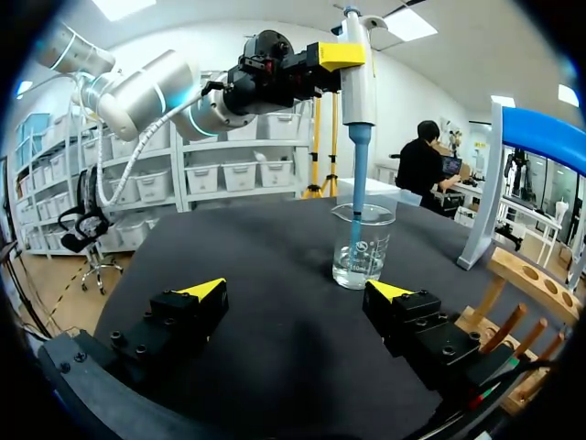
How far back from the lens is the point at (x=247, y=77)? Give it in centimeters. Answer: 17.9 cm
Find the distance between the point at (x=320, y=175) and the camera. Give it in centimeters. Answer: 228.7 cm
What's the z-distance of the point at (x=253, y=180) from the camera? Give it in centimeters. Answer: 155.9 cm
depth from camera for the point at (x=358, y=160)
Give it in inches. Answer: 6.3 in
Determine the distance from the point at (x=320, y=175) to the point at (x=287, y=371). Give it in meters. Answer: 2.275 m
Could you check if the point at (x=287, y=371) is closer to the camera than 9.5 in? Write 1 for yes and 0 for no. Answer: 1
